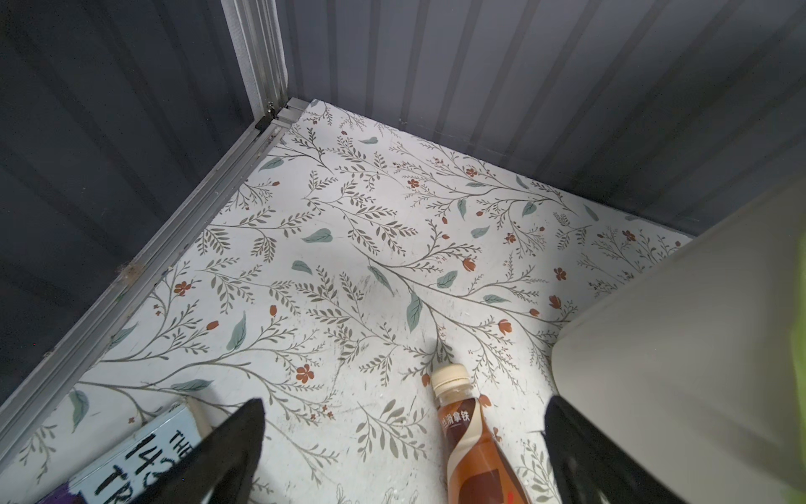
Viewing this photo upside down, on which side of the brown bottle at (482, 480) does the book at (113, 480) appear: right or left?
right
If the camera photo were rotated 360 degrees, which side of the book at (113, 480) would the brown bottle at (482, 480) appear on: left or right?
right
